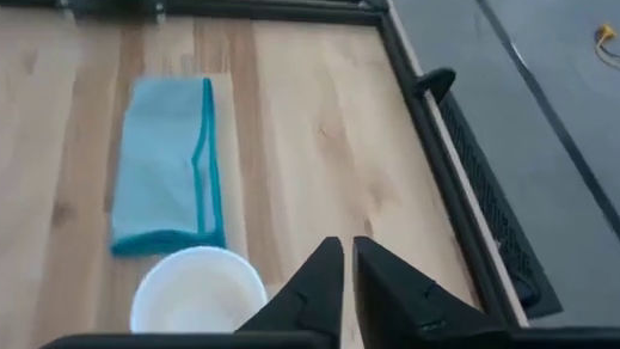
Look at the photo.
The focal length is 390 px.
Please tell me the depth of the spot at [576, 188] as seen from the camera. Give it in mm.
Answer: 1745 millimeters
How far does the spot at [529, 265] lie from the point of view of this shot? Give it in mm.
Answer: 733 millimeters
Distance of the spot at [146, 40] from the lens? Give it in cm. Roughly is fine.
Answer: 49 centimeters
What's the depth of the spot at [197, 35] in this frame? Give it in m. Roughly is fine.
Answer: 0.51 meters
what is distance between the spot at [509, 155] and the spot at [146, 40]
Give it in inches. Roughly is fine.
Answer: 67 inches
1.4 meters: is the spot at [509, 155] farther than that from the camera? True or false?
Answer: True
